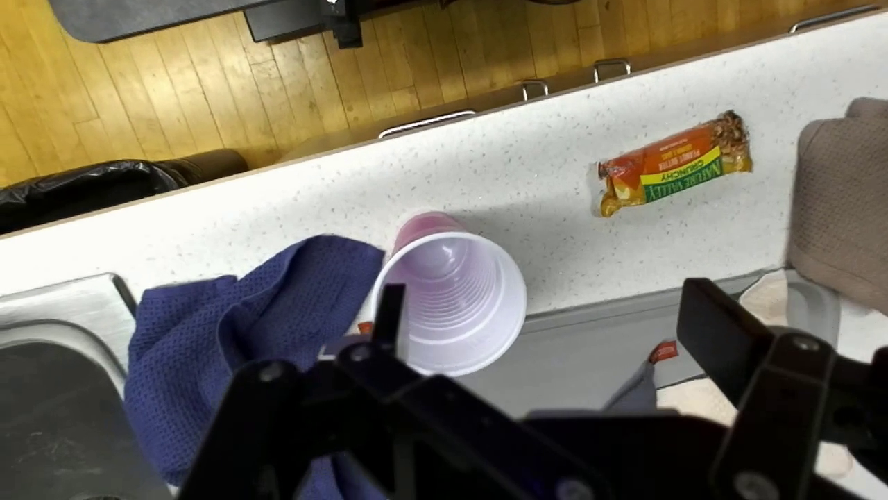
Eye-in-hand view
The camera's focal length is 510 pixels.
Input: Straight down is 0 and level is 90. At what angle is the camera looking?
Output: 19 degrees.
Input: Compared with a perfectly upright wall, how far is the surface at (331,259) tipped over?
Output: 83 degrees.
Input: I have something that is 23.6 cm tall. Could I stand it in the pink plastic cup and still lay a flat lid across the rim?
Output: No.
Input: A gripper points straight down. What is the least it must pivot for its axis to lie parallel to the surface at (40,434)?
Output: 87 degrees.
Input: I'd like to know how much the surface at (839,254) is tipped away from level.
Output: 15 degrees.
